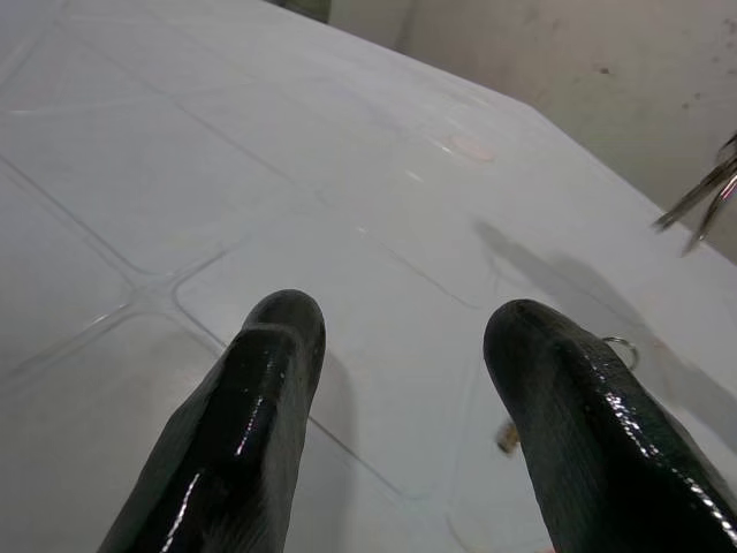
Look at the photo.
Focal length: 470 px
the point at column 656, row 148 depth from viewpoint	867 mm
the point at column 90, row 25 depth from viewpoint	325 mm
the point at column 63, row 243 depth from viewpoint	152 mm
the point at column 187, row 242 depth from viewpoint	178 mm
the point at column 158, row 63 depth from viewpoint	319 mm
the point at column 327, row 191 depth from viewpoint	263 mm
